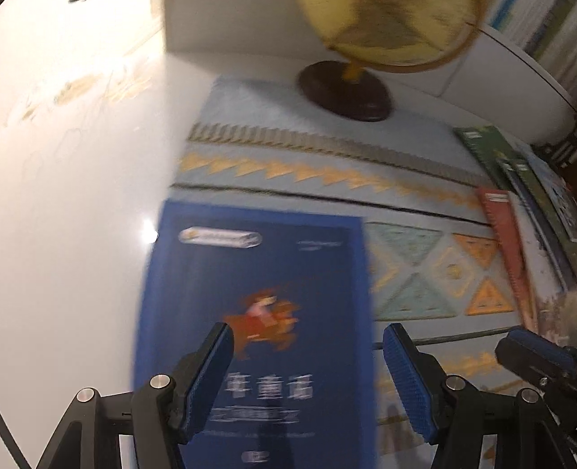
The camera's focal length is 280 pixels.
(1) For this image, determine the depth of point <462, 385>. Give it in inches.
Solution: 2.5 inches
(2) Judging from the image, how far is point <522, 154> from point <381, 58> in inches?
Solution: 14.5 inches
(3) Could you work out the distance between point <462, 385> and point <531, 299> in inches?
Solution: 11.2 inches
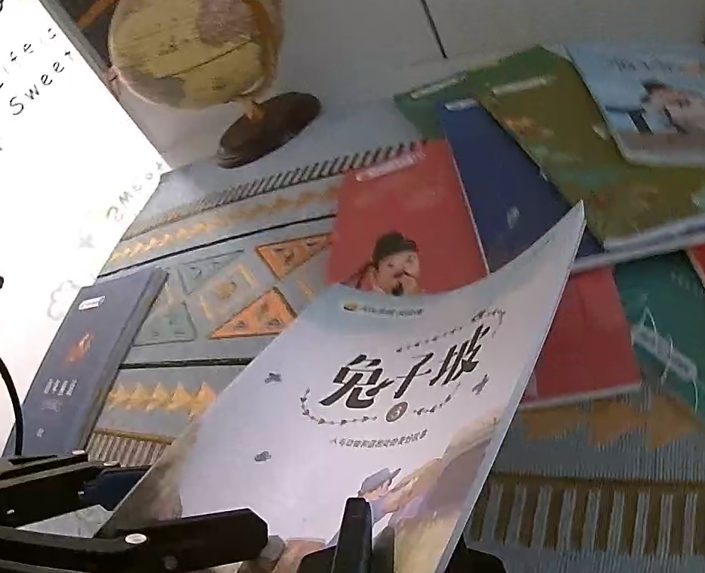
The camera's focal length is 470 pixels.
(4) For this image, determine the depth of point <114, 130>. Give it in inches.
Solution: 70.7 inches
(5) Judging from the image, how far is point <114, 130> from point <171, 509> in inches?
Solution: 81.1 inches
(6) Could you work out the distance between point <345, 217> and point <595, 165> in inches?
Solution: 6.9 inches
